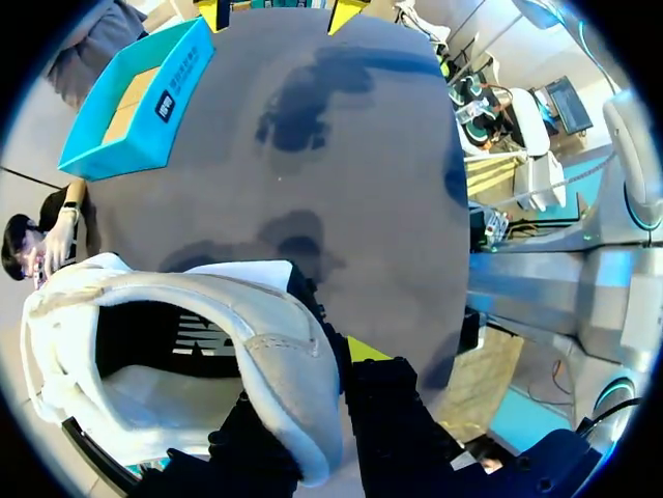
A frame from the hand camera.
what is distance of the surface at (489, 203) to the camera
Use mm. 1337
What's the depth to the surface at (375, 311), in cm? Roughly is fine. 38
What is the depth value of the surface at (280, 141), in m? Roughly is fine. 0.36
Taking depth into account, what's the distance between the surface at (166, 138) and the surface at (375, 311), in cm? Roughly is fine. 52
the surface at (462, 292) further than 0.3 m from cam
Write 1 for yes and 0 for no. 1
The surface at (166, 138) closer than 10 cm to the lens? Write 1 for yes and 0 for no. 0
